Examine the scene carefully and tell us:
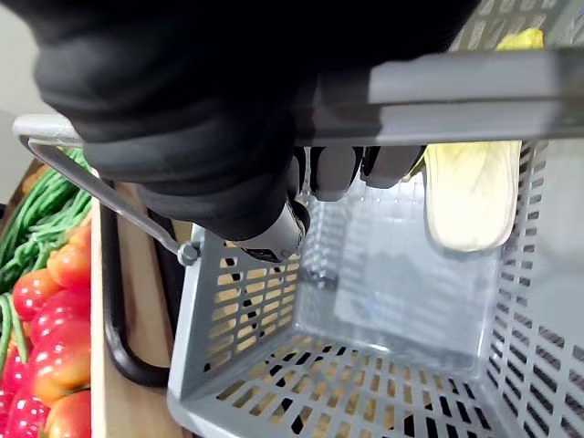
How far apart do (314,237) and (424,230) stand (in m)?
0.13

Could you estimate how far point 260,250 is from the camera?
97mm

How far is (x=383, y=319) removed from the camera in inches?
12.46

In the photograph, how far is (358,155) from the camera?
3.59 inches

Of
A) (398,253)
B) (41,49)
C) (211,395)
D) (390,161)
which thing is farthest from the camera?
(398,253)

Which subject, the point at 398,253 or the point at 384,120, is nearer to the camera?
the point at 384,120

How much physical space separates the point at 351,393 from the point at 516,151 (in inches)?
10.21

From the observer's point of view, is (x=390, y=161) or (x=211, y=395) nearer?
(x=390, y=161)

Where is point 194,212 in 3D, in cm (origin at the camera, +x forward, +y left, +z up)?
(6.5, 2.1, 0.4)

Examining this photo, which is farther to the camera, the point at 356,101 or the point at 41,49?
the point at 356,101

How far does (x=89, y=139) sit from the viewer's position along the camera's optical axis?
0.05 m

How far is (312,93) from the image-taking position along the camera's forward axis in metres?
0.06

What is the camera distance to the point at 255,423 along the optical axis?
0.652 ft

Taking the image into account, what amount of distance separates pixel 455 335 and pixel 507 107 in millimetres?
297

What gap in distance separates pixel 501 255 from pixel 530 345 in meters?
0.09

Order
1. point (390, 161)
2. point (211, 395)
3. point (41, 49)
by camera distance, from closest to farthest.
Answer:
point (41, 49) < point (390, 161) < point (211, 395)

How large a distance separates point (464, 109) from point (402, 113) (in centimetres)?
1.2

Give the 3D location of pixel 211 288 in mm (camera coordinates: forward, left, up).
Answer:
(229, 61, -49)

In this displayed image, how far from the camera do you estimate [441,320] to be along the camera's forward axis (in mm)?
293

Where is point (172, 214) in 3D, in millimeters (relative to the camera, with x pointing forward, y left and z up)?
(67, 27, 4)

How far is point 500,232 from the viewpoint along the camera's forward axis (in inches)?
9.70

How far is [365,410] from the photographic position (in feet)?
0.79

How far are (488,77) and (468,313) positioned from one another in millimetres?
298
